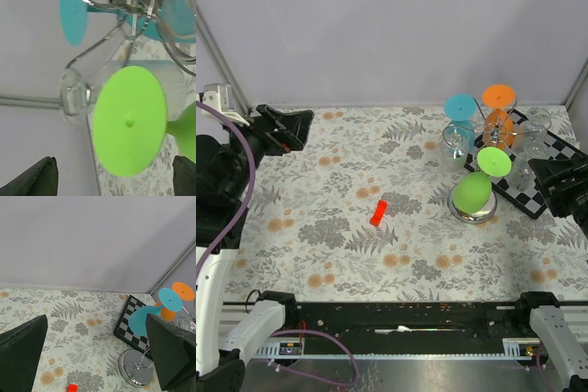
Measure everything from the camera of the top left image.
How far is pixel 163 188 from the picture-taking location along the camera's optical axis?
73.1 cm

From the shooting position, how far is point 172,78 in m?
0.230

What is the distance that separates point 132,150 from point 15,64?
814 millimetres

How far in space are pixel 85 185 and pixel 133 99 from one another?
896 millimetres

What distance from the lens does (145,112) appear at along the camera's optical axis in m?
0.224

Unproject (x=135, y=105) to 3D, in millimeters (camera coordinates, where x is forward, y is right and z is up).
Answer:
(232, 25, -5)

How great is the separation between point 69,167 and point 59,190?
3.35 inches

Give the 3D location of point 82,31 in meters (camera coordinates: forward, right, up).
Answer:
(0.347, -0.015, 0.064)

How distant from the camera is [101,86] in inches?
12.29

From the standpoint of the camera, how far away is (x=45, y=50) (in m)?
0.962

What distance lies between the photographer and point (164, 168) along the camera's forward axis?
0.733 m

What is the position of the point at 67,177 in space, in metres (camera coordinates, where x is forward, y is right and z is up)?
(1.075, -0.093, -0.247)

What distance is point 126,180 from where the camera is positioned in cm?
87.0

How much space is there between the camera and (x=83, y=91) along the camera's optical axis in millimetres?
320

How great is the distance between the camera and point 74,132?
1.171 meters

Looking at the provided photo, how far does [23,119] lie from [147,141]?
37.00 inches

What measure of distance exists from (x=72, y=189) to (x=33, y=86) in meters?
0.337
